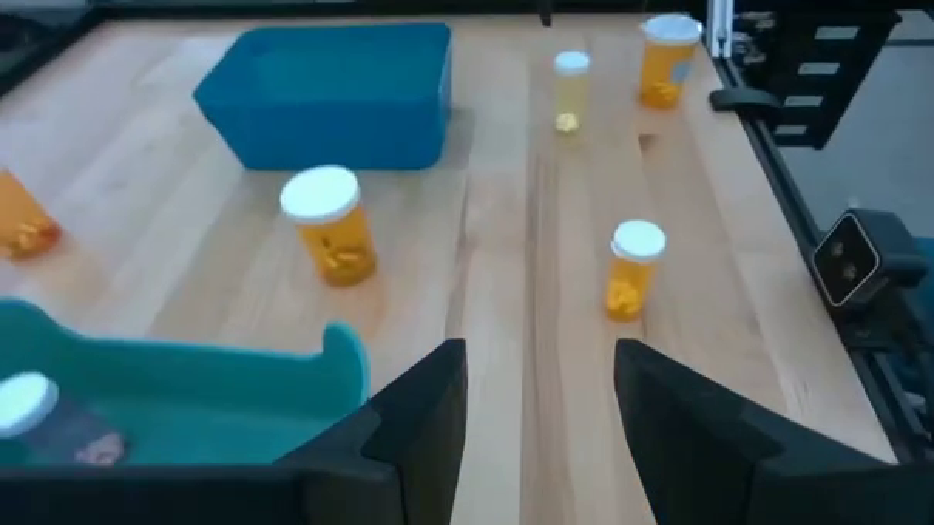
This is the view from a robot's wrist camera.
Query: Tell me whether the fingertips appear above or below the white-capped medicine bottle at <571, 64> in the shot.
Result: below
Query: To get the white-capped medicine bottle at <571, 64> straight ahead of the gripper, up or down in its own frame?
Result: up
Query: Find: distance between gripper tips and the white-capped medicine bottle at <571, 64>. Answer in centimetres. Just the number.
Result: 33.4
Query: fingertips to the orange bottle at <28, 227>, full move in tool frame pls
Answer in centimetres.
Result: 33.9 left, 3.1 down, 23.8 forward
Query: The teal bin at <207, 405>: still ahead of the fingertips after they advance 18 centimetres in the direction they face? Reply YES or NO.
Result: NO
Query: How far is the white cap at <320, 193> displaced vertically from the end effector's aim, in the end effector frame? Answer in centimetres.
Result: 0.2 up
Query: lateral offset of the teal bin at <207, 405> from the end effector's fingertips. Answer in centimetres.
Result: 16.5 left
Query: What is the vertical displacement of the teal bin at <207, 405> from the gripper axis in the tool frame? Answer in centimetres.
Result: 9.9 down
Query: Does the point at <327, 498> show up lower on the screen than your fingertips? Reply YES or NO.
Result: YES
